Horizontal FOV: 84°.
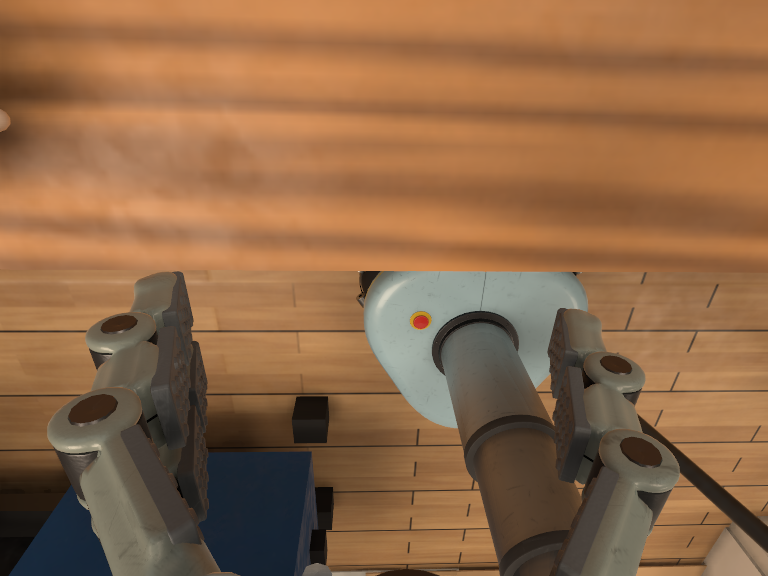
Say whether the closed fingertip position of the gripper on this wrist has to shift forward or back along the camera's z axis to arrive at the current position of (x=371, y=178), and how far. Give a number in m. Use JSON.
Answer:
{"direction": "forward", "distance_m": 0.123}

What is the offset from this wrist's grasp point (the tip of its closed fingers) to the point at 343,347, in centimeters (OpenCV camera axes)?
(-11.9, 16.4, 114.1)

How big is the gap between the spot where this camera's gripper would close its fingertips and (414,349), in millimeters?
844

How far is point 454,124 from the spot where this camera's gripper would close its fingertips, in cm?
16.2

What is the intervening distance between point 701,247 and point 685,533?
6.903 feet

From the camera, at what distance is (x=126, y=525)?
0.210 feet

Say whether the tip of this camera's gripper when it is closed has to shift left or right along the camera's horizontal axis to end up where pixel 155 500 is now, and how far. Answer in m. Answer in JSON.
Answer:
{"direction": "left", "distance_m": 0.032}

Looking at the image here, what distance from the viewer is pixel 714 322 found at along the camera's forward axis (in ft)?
4.219

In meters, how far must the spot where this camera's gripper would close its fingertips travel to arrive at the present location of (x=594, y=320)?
0.069

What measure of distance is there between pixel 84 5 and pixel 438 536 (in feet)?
6.410

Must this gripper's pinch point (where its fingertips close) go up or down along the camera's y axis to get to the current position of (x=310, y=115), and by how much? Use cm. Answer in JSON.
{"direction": "up", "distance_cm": 11.5}

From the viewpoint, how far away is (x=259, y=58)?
9.27 inches

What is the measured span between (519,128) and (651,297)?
1203 millimetres

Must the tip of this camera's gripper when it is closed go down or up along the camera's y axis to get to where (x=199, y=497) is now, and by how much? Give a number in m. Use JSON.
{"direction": "down", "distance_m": 0.036}

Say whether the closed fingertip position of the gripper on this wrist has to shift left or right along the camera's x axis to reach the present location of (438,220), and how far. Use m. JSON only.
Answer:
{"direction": "right", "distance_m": 0.038}

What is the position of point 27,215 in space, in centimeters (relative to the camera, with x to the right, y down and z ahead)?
(-22.6, -4.6, 27.3)

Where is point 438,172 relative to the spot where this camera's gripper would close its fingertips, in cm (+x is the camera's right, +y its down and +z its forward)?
(3.6, -8.6, 12.3)

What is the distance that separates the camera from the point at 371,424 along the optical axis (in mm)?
1440

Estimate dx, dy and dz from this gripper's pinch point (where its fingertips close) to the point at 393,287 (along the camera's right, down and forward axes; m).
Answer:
(0.022, -0.015, 0.756)

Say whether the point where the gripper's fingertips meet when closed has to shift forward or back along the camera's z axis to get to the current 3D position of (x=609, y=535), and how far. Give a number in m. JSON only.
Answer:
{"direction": "back", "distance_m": 0.070}
